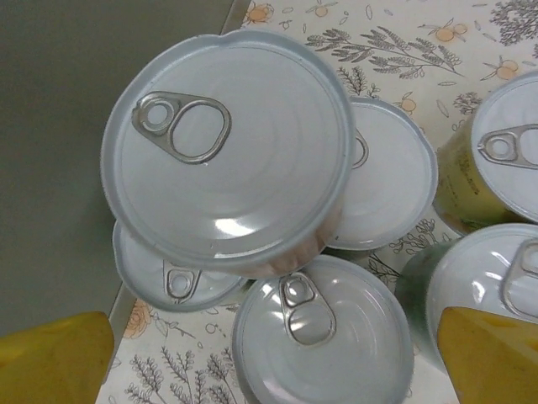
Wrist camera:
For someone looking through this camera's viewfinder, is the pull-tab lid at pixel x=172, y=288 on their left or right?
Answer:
left
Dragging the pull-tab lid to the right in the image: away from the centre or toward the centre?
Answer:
toward the centre
